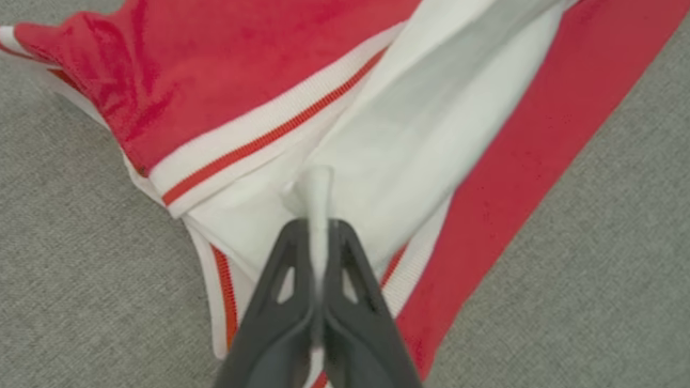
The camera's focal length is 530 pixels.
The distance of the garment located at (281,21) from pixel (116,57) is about 0.061 m.
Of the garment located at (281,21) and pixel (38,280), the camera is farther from the garment located at (281,21).
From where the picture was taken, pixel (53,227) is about 0.175 m away.
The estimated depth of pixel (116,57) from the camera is 0.168 m.
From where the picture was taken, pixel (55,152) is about 0.183 m away.
